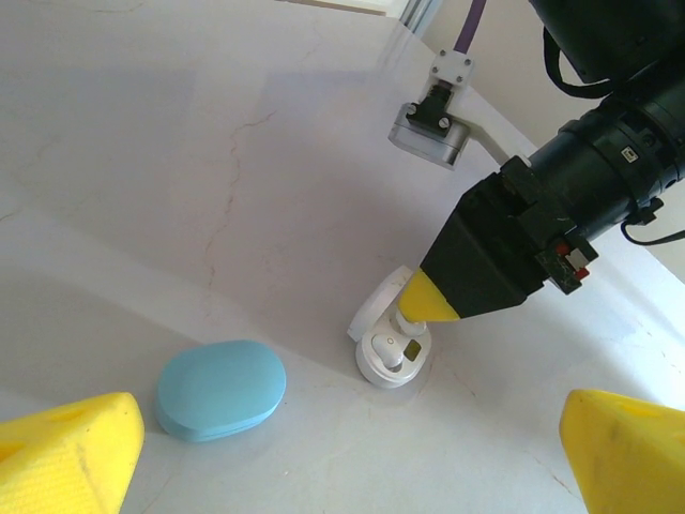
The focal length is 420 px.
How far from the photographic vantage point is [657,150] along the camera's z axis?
0.643 ft

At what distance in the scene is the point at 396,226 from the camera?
14.26 inches

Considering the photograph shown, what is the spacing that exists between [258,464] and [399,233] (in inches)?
8.49

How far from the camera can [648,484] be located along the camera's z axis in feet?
0.22

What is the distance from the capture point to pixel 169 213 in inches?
10.58

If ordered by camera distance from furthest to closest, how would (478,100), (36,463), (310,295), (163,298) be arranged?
(478,100) > (310,295) > (163,298) > (36,463)

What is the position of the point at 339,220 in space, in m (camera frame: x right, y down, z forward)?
(-0.003, -0.029, 0.335)

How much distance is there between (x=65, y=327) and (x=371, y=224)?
22.4cm

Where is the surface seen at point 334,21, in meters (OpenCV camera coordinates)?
(-0.012, -0.333, 0.594)

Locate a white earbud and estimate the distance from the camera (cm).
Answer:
(386, 347), 25.0 cm

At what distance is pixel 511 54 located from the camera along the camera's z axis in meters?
0.69

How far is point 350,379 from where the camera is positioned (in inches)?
9.87

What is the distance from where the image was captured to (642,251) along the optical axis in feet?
1.83

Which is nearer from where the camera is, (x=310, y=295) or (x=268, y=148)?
(x=310, y=295)

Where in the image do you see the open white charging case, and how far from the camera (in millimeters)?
(375, 373), 245 millimeters

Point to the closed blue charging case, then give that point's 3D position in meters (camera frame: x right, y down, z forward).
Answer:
[222, 389], at (-0.054, 0.060, 0.189)

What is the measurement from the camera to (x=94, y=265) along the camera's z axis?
0.23 metres

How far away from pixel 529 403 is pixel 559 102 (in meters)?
0.54

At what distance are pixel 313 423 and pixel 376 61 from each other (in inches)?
19.56

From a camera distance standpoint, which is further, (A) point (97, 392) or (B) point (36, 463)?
(A) point (97, 392)
